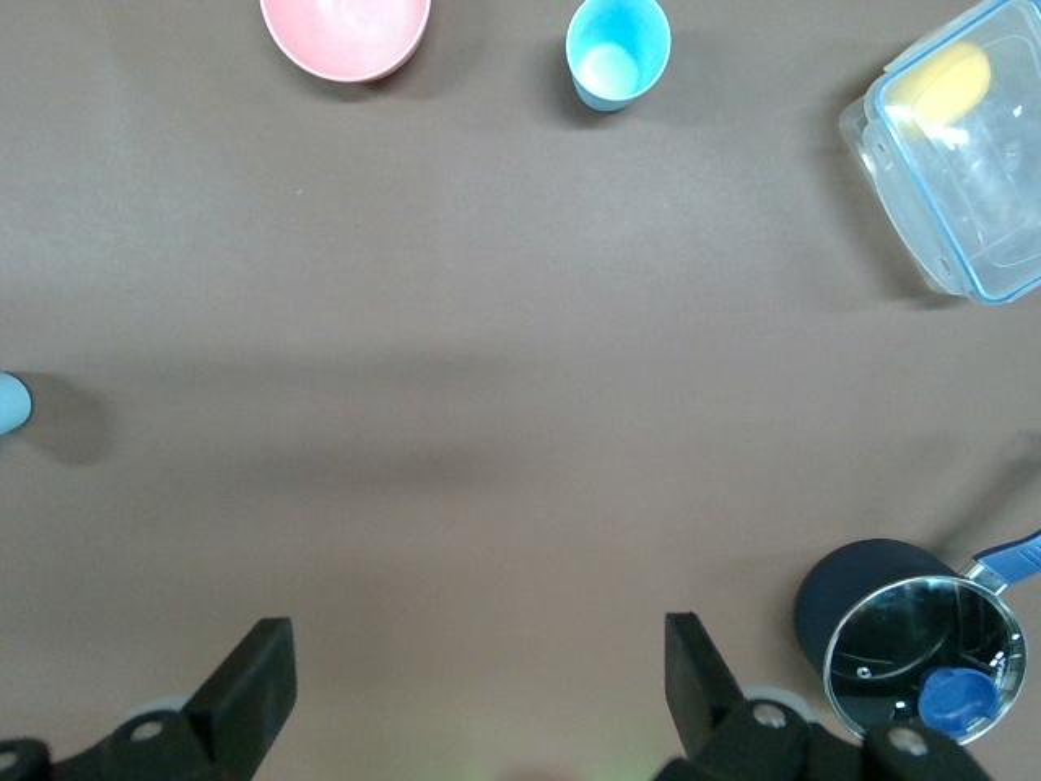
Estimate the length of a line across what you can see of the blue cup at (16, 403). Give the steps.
Actual span: about 4.8 cm
Opposite edges: (16, 378), (16, 428)
Apparent span = 428 - 378 = 50 px
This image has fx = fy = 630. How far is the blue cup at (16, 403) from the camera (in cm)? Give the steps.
Depth = focal length * actual span / apparent span = 630 * 4.8 / 50 = 60.5 cm
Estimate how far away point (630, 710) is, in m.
0.65
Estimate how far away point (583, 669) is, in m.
0.65
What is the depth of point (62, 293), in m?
0.59
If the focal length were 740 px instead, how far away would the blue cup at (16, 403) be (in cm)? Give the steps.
Depth = focal length * actual span / apparent span = 740 * 4.8 / 50 = 71.0 cm
